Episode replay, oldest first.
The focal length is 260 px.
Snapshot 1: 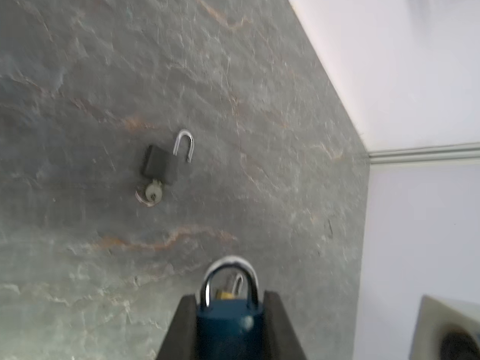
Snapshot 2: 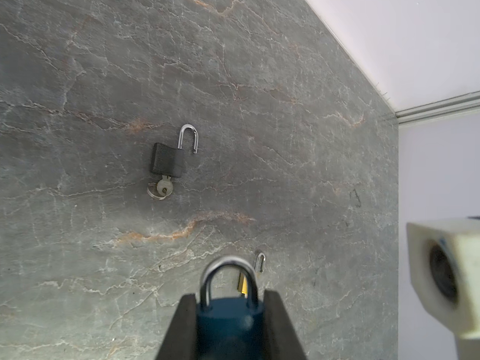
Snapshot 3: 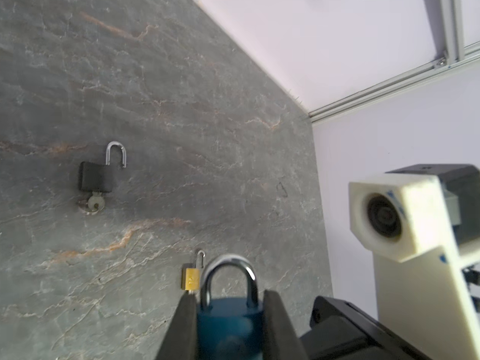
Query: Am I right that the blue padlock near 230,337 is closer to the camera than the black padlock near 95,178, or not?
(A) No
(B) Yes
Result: B
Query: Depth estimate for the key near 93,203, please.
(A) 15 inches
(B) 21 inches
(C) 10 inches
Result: C
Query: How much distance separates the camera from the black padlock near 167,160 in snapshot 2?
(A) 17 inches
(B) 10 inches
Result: B
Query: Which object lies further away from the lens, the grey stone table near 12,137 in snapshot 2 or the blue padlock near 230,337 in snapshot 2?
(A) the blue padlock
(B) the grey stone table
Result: B
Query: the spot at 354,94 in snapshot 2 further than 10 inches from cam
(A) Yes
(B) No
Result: A
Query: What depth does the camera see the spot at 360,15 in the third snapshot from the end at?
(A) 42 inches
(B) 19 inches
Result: B
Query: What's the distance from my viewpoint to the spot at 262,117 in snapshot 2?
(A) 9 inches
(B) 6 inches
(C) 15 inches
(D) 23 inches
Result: C
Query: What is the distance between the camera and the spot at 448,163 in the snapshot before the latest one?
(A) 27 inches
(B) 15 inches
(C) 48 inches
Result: A
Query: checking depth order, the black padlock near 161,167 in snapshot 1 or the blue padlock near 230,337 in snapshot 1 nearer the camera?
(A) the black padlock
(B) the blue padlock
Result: B
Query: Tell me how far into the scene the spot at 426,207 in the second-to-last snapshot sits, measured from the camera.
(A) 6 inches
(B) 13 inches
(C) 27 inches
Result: C
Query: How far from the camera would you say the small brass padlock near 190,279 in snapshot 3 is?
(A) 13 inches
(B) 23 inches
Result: A
